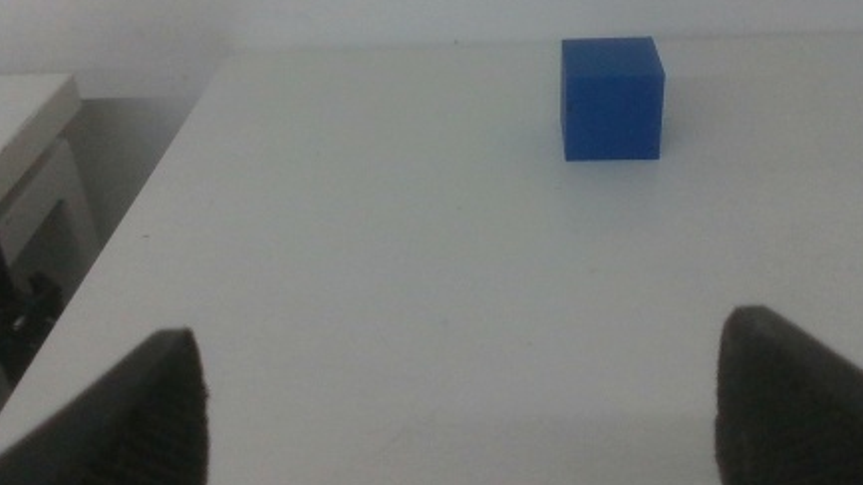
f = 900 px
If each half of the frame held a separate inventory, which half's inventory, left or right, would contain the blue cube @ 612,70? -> right
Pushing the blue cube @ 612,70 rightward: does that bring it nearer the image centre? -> no
